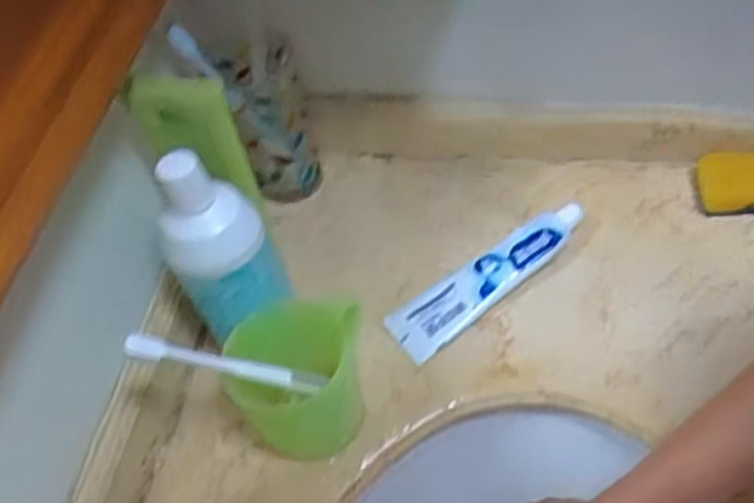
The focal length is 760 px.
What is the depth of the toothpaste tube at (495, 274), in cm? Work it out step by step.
Edge pixels: (400, 347), (577, 203)
Actual size ≈ 19.5 cm
Size in pixels = √((577 - 400)² + (347 - 203)²) = 228 px
Depth = focal length · actual size / size in pixels = 760 · 19.5 / 228 = 65.0 cm
